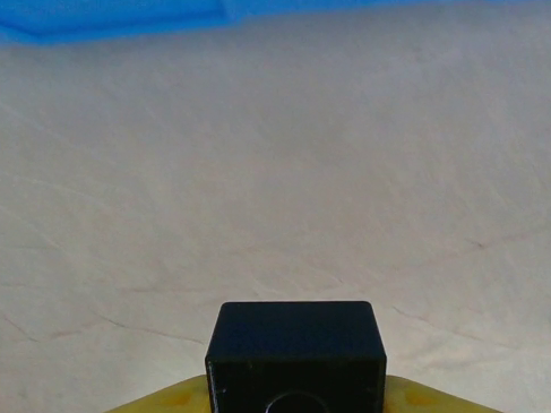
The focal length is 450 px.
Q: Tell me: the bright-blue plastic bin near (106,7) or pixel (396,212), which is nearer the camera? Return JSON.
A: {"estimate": "bright-blue plastic bin near (106,7)"}
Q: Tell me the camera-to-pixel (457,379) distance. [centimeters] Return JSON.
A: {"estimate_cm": 19.2}
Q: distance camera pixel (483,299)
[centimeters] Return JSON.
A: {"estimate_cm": 18.6}
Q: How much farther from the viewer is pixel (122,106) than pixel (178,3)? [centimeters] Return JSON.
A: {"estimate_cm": 4.7}
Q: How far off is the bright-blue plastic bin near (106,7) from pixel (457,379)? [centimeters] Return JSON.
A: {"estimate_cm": 19.8}
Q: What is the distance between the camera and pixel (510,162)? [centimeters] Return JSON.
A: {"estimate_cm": 17.7}
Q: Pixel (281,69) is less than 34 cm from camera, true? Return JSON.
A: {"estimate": true}
